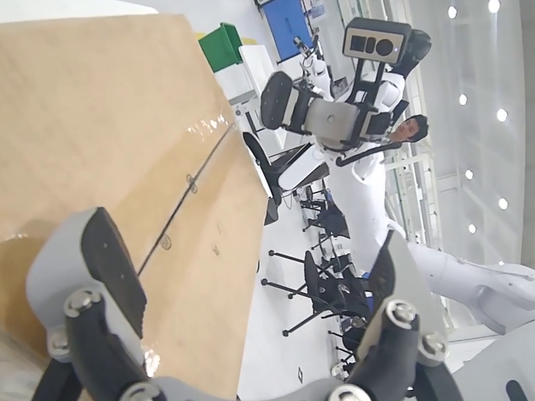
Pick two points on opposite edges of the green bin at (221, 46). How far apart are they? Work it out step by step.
Real size ≈ 22.4 cm
Edge pixels: (215, 31), (231, 65)
Apparent size = √((231 − 215)² + (65 − 31)²) = 38 px
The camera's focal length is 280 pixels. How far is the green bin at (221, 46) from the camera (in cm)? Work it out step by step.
Distance from the camera = focal length × real size ÷ apparent size = 280 × 22.4 ÷ 38 = 165.1 cm
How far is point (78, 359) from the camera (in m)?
0.068
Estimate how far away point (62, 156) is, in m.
0.118
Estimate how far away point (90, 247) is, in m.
0.093
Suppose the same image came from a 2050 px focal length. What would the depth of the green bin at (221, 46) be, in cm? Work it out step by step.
Distance from the camera = focal length × real size ÷ apparent size = 2050 × 22.4 ÷ 38 = 1208.4 cm
